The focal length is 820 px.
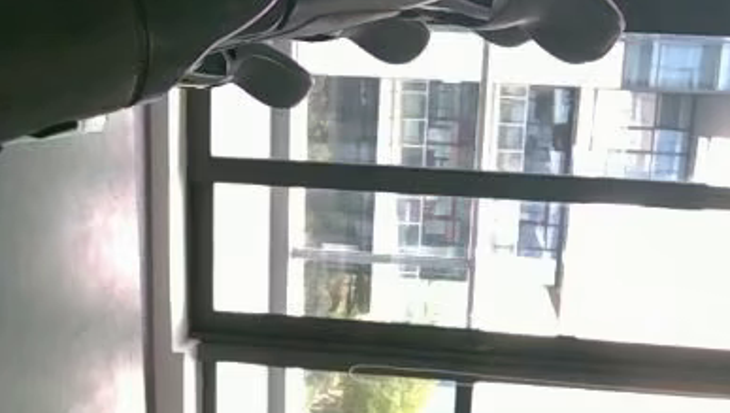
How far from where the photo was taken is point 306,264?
2752 millimetres

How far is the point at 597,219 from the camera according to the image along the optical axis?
252.3cm

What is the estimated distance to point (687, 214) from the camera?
2.46 meters

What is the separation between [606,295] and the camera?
2533mm

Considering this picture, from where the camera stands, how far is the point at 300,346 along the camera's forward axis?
275.7cm

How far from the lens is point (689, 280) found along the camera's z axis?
2.47 metres

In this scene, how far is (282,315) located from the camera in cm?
278.0

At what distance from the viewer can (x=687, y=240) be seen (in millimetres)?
2462
